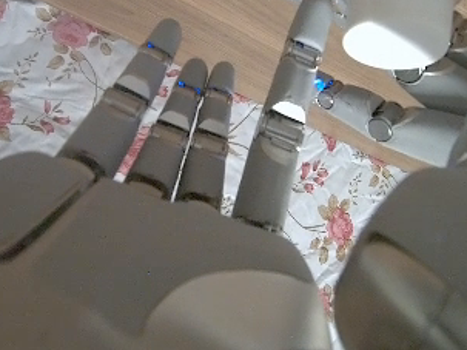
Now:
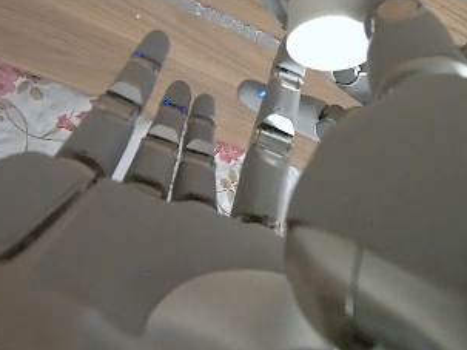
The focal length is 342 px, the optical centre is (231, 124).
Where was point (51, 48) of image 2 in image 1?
[119, 7]
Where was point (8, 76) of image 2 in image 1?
[82, 30]
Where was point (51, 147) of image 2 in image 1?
hidden
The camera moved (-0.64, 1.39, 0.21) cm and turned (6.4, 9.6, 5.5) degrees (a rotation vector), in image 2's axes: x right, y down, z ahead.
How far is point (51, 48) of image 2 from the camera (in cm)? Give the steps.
Same point in image 1: (119, 7)
Lens distortion: small, but non-square pixels can throw off triangulation
Depth ≈ 43.6 cm
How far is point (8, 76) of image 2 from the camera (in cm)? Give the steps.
Same point in image 1: (82, 30)
Lens distortion: small, but non-square pixels can throw off triangulation
Depth ≈ 50.2 cm
